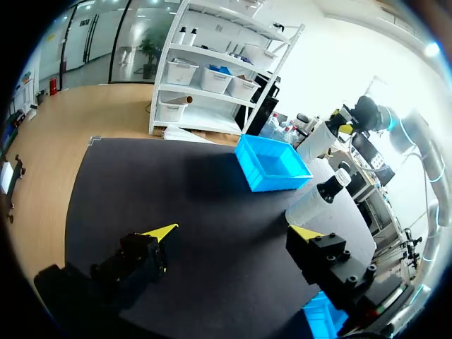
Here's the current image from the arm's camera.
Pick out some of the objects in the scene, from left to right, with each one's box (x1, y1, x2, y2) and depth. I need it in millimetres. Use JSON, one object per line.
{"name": "white metal shelf", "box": [155, 105, 242, 135], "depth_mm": 1667}
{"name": "white storage bin", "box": [156, 99, 188, 122], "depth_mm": 1335}
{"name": "white metal shelf", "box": [159, 78, 256, 108], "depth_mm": 1230}
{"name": "cardboard tube", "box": [166, 96, 193, 105], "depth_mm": 1334}
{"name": "white storage bin", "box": [167, 59, 199, 85], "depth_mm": 1080}
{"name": "white metal shelf", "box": [170, 43, 272, 78], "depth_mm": 1048}
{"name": "white storage bin", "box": [201, 67, 234, 94], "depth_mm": 1212}
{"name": "white storage bin", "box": [227, 77, 261, 101], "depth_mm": 1361}
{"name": "blue plastic bin", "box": [234, 134, 312, 192], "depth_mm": 511}
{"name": "white storage bin", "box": [242, 44, 278, 71], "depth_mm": 1154}
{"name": "white bottle", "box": [259, 113, 279, 138], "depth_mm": 2077}
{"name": "white bottle", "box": [285, 168, 351, 227], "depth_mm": 290}

